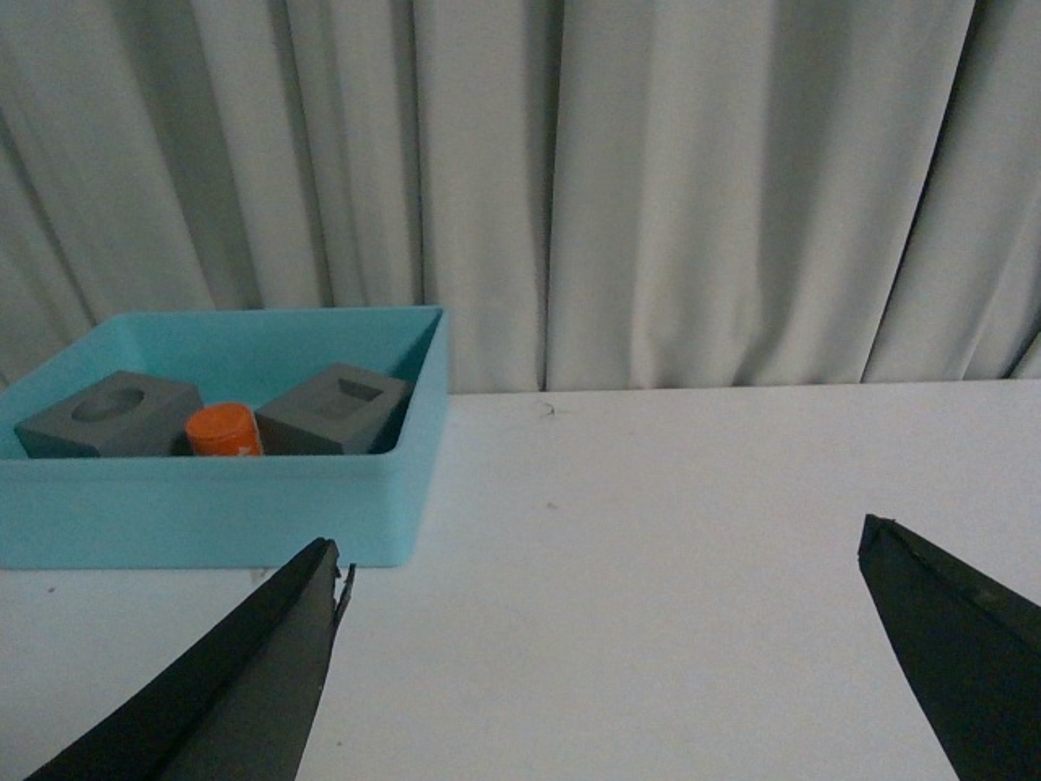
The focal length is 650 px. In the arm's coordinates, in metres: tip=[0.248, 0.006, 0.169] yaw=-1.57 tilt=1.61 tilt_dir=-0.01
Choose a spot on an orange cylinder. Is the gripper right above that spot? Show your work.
Orange cylinder: pixel (222, 430)
Where the gripper would land: below the picture
Offset right in the picture ≈ -0.226 m
Offset up in the picture ≈ 0.319 m
Picture right, in the arm's axes = (cos(yaw), sin(yaw)) = (cos(-1.57), sin(-1.57)) = (0.001, -1.000)
Picture up, in the arm's axes = (-sin(yaw), cos(yaw)) = (1.000, 0.001)
Move = offset right * picture right + offset up * picture up = -0.226 * (0.001, -1.000) + 0.319 * (1.000, 0.001) = (0.319, 0.226) m
Goal = tip + move = (0.248, 0.006) + (0.319, 0.226) = (0.567, 0.232) m
Length of the move = sqrt(0.319^2 + 0.226^2) = 0.391 m
Lined up (within 0.02 m)? 0.391 >= 0.02, so no
